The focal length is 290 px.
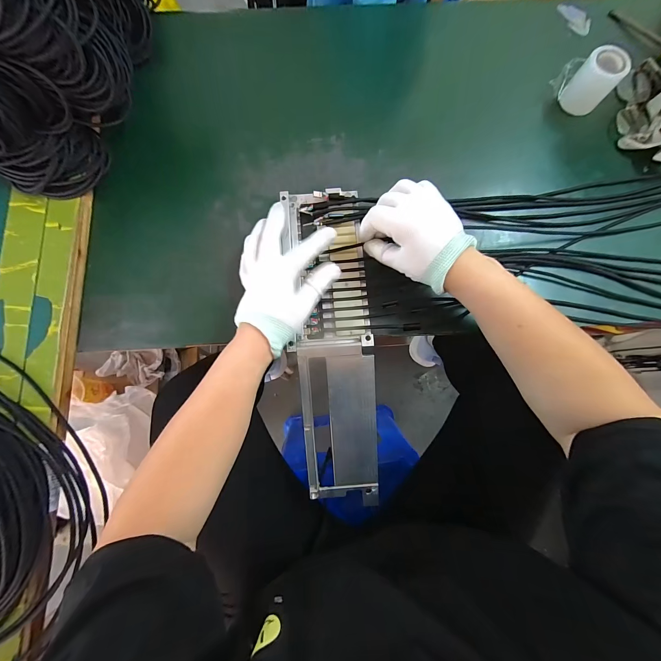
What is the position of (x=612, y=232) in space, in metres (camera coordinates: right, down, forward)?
(0.354, -0.124, 0.366)

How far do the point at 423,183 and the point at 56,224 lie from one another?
0.437 meters

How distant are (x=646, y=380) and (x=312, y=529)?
132.5 cm

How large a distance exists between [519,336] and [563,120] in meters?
0.373

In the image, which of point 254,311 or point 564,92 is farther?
point 564,92

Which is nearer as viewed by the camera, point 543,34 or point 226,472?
point 226,472

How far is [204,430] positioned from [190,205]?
288 mm

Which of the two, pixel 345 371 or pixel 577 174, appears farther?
pixel 577 174

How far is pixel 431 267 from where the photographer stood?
0.281 meters

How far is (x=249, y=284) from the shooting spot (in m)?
0.321

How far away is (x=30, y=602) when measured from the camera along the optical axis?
0.284m

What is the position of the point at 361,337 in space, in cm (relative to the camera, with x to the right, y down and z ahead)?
(3.5, 0.7, 33.5)

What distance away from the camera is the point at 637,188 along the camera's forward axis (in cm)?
39.1

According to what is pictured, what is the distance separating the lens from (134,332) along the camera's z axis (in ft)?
1.139

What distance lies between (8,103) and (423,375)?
1147mm

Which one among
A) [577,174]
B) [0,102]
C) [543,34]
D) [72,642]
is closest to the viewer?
[72,642]

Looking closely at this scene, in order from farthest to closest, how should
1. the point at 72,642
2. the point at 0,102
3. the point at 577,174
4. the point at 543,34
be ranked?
the point at 543,34, the point at 577,174, the point at 0,102, the point at 72,642

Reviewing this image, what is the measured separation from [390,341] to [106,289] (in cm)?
72.9

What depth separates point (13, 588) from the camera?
271mm

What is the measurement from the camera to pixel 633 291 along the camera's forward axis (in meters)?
0.360

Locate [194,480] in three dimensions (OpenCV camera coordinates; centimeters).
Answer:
(-12.7, 13.9, 27.1)

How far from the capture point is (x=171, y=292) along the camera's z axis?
361 mm

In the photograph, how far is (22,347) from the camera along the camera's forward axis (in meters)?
0.328
